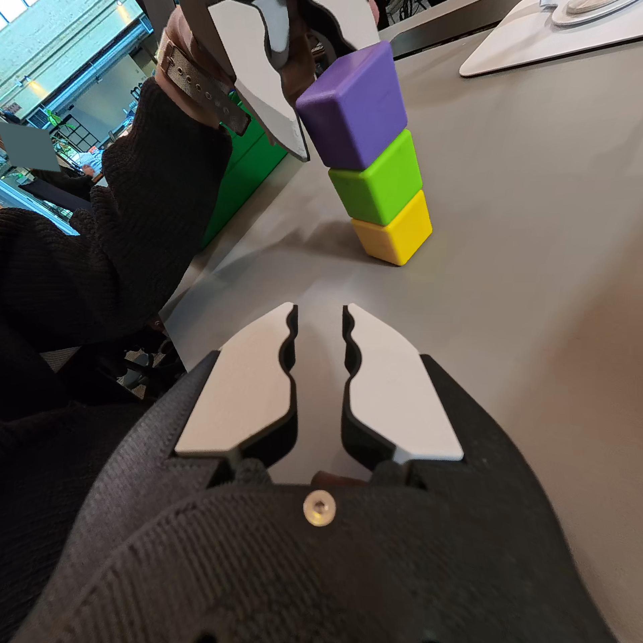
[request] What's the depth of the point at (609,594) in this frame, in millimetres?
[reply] Approximately 95 mm.
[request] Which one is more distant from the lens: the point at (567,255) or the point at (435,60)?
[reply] The point at (435,60).
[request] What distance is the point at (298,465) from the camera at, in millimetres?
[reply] Approximately 175 mm.
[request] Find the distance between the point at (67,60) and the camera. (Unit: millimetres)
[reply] Approximately 4521 mm.
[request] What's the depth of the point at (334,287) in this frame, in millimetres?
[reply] Approximately 246 mm.
